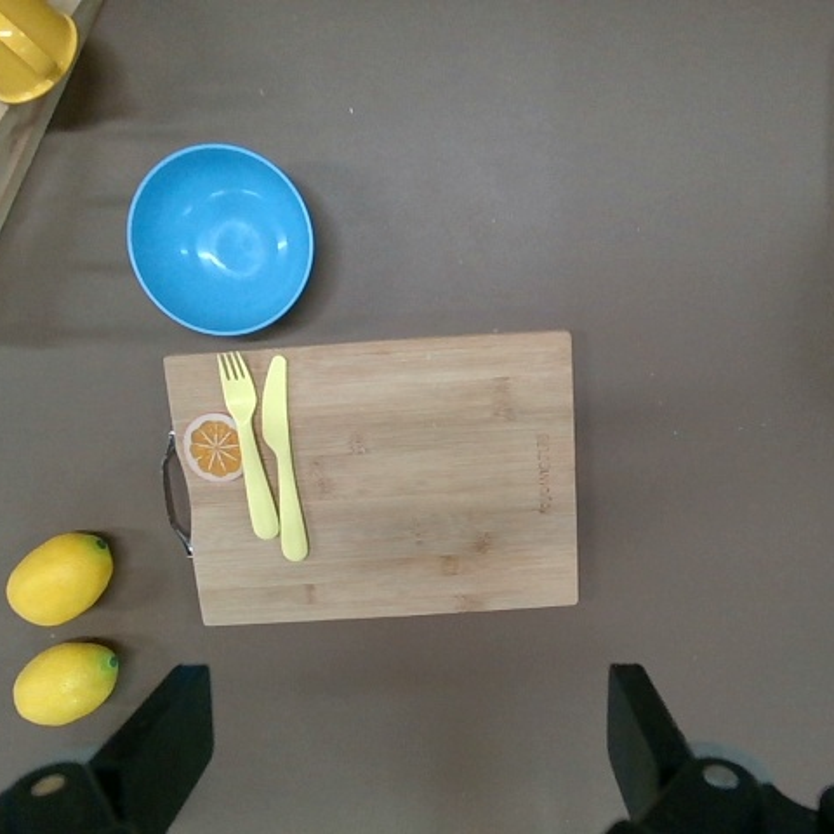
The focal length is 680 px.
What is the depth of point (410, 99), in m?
0.515
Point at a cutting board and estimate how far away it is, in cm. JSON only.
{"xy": [435, 443], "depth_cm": 55.3}
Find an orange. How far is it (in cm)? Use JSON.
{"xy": [211, 442], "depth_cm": 54.9}
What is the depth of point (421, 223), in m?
0.532
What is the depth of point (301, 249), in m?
0.506
